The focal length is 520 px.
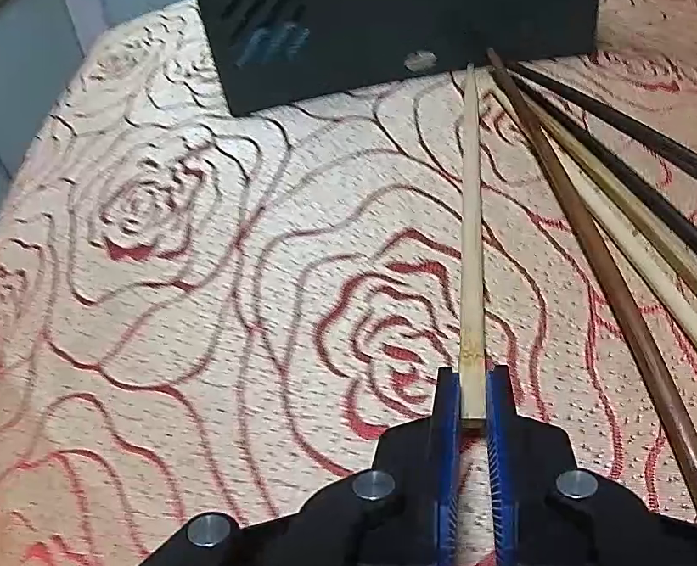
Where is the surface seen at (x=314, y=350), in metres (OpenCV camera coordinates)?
(-0.011, 0.020, 0.158)

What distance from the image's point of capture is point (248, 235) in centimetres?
19.9

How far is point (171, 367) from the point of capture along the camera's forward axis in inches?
6.46

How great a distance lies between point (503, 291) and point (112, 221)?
173 millimetres

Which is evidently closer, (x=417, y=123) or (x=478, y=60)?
(x=417, y=123)

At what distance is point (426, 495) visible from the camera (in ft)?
0.257

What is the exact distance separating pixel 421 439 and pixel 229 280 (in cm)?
10.9

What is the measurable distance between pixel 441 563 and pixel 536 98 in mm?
218

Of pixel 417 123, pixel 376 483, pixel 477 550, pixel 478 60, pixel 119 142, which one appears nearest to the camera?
pixel 376 483

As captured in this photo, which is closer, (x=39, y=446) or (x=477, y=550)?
(x=477, y=550)

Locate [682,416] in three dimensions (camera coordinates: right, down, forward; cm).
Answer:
(8.5, 3.7, 11.3)

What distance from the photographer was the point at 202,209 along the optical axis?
21.5 centimetres

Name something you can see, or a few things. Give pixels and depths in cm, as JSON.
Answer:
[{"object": "brown stick", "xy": [600, 269], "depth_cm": 15.2}, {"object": "pale bamboo chopstick", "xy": [473, 238], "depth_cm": 17.5}]

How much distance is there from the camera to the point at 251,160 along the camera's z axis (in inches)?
9.13

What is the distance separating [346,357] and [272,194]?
0.087 meters

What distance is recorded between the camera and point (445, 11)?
0.230 meters

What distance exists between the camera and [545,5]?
230mm

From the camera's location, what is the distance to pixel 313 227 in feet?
0.637
